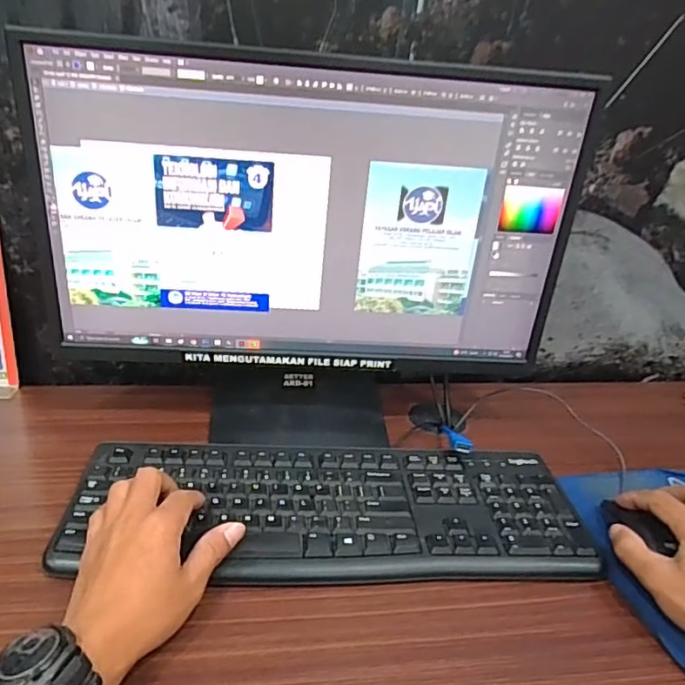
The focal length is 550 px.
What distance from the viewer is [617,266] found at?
0.735 metres

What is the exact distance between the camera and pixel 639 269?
740 mm

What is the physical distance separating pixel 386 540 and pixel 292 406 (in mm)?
218

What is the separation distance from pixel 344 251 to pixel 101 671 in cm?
38.5

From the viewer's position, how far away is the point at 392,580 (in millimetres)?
431

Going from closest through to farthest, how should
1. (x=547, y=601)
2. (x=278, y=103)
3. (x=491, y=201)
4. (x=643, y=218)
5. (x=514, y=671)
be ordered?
(x=514, y=671), (x=547, y=601), (x=278, y=103), (x=491, y=201), (x=643, y=218)

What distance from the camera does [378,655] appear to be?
1.229 ft

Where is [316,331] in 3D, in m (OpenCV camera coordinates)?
(-0.027, -0.011, 0.564)

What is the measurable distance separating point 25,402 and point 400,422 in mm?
426

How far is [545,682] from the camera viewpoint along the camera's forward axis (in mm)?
374

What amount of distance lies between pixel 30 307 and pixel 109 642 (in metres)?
0.439

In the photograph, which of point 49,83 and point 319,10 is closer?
point 49,83

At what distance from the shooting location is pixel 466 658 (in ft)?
1.251

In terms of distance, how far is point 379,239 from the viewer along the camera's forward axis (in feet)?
1.755

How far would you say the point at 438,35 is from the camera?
57.6cm

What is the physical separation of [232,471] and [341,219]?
25.5 cm

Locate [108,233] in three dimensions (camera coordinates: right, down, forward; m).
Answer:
(-0.217, -0.100, 0.503)

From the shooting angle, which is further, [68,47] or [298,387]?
[298,387]

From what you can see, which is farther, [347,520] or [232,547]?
[347,520]

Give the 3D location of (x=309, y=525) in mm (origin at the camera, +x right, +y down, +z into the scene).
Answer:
(-28, 151, 452)

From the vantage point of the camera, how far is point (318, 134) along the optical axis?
0.488 m

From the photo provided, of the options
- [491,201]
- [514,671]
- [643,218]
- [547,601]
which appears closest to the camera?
[514,671]

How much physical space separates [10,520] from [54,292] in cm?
21.1
